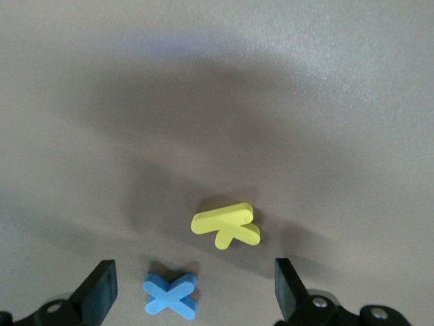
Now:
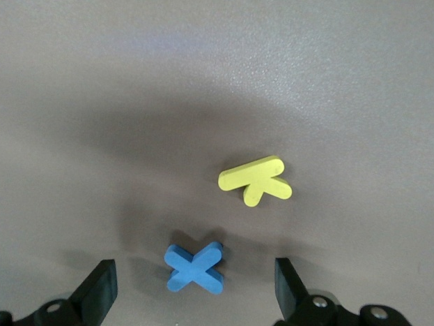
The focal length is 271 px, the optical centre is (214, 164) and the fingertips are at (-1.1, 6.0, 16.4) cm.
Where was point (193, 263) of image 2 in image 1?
[168, 293]
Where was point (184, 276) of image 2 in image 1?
[160, 303]
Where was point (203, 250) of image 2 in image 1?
[177, 282]
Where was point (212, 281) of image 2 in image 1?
[186, 308]
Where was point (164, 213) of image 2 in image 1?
[145, 244]
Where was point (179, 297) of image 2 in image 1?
[156, 319]
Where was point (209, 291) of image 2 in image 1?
[183, 316]
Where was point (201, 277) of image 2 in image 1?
[176, 304]
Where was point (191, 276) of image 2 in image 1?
[166, 303]
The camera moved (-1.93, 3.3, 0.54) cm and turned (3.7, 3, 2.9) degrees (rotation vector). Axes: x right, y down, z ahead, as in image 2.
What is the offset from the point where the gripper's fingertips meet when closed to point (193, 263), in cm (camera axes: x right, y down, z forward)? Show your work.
Match in image 1: (168, 293)
Lens distortion: small
With the camera's turn undone = (168, 293) rotated by (-3.7, -3, -2.9) degrees = (159, 319)
Disparity in y = 319 - 263 = 56 px
Pixels from centre = 319 - 164 = 155 px
Depth = (focal length * move down - pixels from centre * move ahead) / disparity = (271 * 3.3 - 155 * 0.54) / 56 = (894.3 - 83.7) / 56 = 810.6 / 56 = 14.5 cm
Right of the camera = (x - centre x) * depth / focal length = (193 - 214) * 14.5 / 271 = -1.1 cm
Down from the camera = (y - centre y) * depth / focal length = (263 - 164) * 14.5 / 271 = 5.3 cm
Offset = (right, down, depth) - fingertips = (-1.1, 5.3, 14.5) - (-1.1, 6.0, 16.4) = (0.0, -0.7, -1.9) cm
If I closed now, would that point be between the fingertips? yes
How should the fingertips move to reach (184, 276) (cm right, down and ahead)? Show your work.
Match in image 1: (160, 303)
Lens distortion: small
With the camera's turn undone = (160, 303) rotated by (-3.7, -3, -2.9) degrees = (151, 331)
Disparity in y = 331 - 276 = 55 px
Pixels from centre = 331 - 164 = 167 px
Depth = (focal length * move down - pixels from centre * move ahead) / disparity = (271 * 3.3 - 167 * 0.54) / 55 = (894.3 - 90.18) / 55 = 804.12 / 55 = 14.6 cm
Right of the camera = (x - centre x) * depth / focal length = (184 - 214) * 14.6 / 271 = -1.6 cm
Down from the camera = (y - centre y) * depth / focal length = (276 - 164) * 14.6 / 271 = 6.0 cm
Offset = (right, down, depth) - fingertips = (-1.6, 6.0, 14.6) - (-1.1, 6.0, 16.4) = (-0.5, 0.0, -1.8) cm
If I closed now, would that point be between the fingertips? yes
